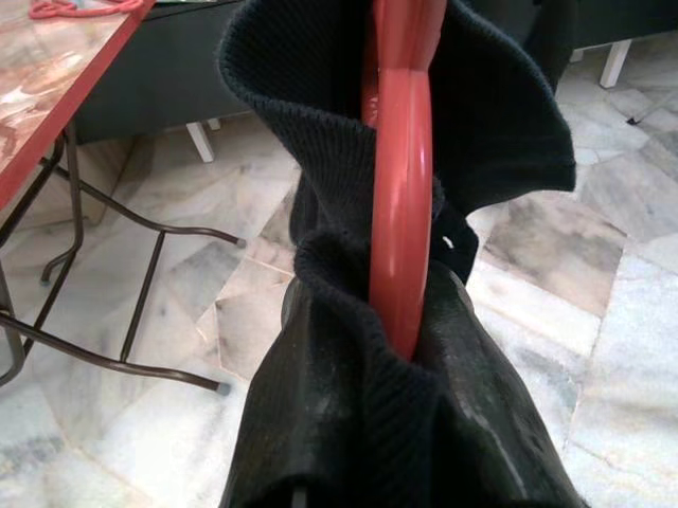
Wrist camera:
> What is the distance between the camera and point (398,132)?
Around 6 cm
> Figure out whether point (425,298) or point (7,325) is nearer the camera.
Point (425,298)
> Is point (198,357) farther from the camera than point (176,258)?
No
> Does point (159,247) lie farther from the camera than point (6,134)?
Yes
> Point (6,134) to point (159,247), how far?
Around 66 cm
